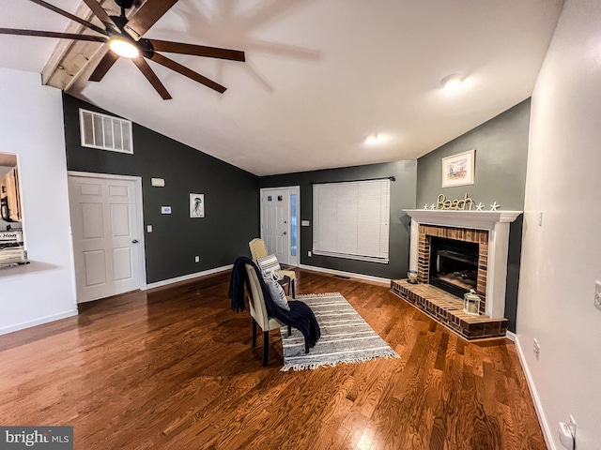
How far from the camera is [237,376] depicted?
208 cm

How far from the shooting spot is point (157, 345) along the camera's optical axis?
2535 mm

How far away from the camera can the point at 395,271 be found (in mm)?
4504

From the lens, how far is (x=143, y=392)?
1.89 metres

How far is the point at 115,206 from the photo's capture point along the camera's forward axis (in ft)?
13.0

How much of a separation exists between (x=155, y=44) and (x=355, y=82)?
1700mm

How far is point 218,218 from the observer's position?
5445 mm

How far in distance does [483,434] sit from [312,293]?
8.80 feet

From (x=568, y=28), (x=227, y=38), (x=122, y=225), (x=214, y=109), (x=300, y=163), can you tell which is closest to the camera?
(x=568, y=28)

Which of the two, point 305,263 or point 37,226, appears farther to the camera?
point 305,263

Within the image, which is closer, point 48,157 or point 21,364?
point 21,364

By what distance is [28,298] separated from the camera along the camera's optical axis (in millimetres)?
2924

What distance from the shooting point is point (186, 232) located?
191 inches

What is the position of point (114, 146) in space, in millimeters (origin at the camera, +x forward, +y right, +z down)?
(3811, -2905, -1222)

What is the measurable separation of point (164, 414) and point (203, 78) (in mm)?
2507

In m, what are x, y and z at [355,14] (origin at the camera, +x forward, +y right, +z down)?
(1.67, 0.38, -1.44)

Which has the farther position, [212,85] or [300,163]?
[300,163]

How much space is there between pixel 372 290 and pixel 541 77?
334 cm

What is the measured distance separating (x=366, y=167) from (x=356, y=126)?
157 centimetres

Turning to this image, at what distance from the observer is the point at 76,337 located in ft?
8.80

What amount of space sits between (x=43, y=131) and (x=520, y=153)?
548 cm

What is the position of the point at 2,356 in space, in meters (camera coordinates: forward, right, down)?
(2.33, -2.84, 1.26)

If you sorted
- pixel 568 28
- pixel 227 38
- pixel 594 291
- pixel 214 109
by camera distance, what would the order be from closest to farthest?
pixel 594 291 < pixel 568 28 < pixel 227 38 < pixel 214 109
